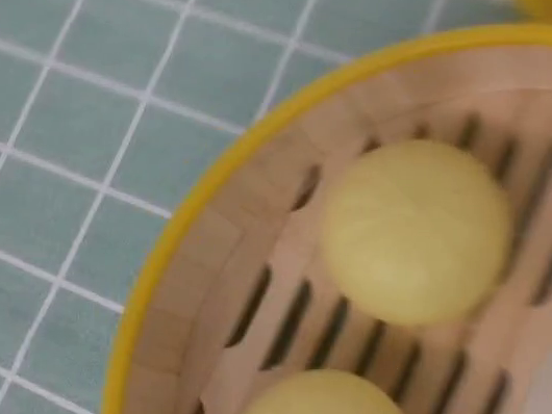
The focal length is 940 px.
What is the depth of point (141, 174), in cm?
39.5
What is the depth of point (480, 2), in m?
0.367
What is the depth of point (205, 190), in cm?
28.4
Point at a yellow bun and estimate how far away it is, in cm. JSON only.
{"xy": [418, 217], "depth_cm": 26.6}
